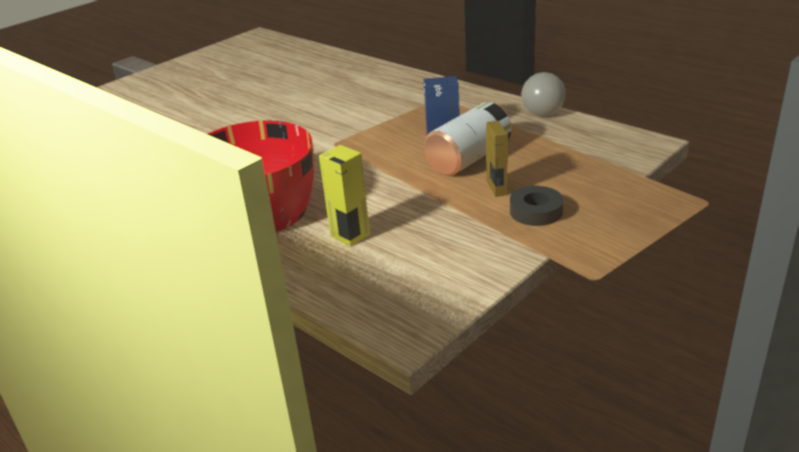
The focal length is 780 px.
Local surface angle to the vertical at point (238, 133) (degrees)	2
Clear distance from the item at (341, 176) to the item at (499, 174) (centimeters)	18
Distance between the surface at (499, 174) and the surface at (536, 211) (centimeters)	8
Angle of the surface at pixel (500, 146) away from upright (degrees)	0
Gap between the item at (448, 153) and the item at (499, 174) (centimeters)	3
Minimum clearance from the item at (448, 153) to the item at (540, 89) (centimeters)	9
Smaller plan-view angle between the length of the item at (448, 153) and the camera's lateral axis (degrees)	47
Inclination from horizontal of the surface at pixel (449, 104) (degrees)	90
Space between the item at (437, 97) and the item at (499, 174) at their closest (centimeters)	13
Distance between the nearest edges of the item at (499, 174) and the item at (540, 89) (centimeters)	19
